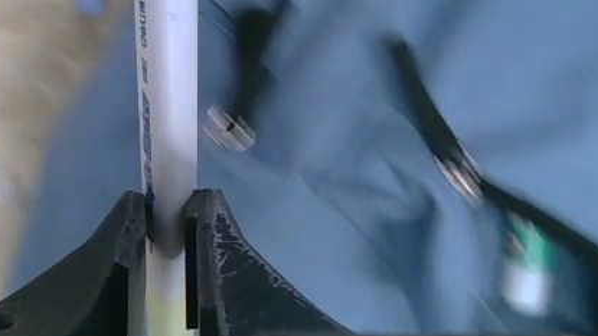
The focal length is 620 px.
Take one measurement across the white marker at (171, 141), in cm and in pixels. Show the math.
Actual span ~ 1.3 cm
Endpoints: (140, 143), (196, 141)
Span in the image = sqrt((196 - 140)**2 + (143 - 141)**2) = 56 px
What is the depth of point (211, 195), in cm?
13.6
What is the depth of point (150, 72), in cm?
12.8
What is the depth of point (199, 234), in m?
0.11
